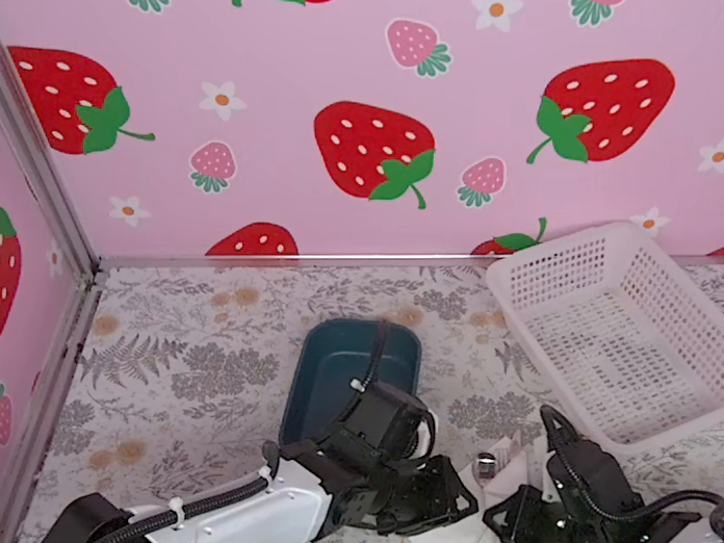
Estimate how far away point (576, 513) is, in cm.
73.8
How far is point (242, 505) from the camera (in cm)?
56.3
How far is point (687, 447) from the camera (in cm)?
102.0
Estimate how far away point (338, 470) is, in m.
0.663
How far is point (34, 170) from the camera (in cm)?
109.6
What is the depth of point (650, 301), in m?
1.138
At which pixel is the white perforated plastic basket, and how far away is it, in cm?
(632, 353), 112.3 cm
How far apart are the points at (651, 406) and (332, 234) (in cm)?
56.7
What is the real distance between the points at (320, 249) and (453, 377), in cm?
34.5
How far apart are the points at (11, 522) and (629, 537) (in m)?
0.771
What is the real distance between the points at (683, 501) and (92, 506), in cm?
52.5
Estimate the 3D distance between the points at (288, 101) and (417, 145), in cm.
19.7
